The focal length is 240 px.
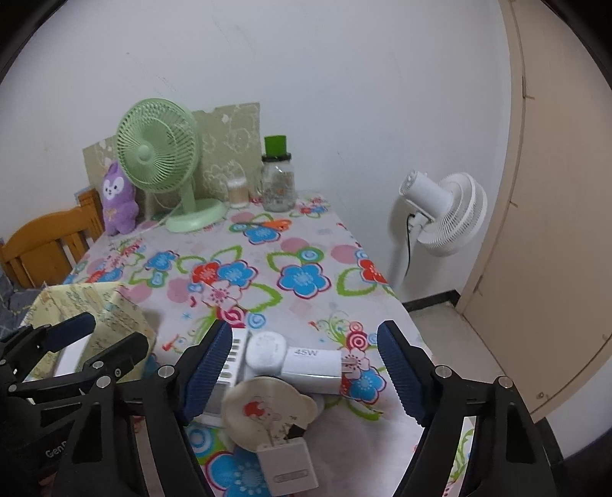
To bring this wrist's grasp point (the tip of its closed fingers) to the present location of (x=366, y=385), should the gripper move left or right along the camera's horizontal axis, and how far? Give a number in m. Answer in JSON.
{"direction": "right", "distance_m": 0.065}

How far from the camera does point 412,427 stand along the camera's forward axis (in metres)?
0.169

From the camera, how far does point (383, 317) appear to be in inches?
11.60

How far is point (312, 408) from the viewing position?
0.177 metres

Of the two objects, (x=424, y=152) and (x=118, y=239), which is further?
(x=424, y=152)

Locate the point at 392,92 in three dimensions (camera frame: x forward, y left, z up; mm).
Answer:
(551, -274, 523)

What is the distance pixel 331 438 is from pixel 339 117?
0.719 meters

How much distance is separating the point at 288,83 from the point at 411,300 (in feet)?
3.706

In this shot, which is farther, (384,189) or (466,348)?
(466,348)

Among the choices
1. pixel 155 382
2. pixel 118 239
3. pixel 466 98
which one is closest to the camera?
pixel 155 382

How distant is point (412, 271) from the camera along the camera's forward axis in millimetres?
1017

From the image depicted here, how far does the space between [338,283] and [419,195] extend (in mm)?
425

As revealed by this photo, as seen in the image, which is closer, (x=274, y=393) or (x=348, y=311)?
(x=274, y=393)

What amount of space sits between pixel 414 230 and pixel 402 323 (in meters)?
0.485

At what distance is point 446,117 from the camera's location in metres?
0.610

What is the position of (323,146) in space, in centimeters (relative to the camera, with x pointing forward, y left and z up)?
(63.1, -5.6, 33.9)

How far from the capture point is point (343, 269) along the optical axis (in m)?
0.381

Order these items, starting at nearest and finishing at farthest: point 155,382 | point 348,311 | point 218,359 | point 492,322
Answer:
point 155,382, point 218,359, point 348,311, point 492,322

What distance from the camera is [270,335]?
0.252 meters

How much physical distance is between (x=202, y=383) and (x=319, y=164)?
26.90 inches

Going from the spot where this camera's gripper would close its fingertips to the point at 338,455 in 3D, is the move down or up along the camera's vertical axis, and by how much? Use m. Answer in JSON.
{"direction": "down", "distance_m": 0.137}

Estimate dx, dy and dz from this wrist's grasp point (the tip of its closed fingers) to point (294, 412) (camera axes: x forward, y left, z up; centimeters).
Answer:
(4.2, 0.9, -9.2)

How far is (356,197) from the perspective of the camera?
2.446ft

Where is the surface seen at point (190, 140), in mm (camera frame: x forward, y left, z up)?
(373, 219, 234)

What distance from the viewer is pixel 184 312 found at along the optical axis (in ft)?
0.995

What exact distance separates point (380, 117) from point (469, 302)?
3.573ft

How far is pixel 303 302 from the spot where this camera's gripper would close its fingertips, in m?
0.193
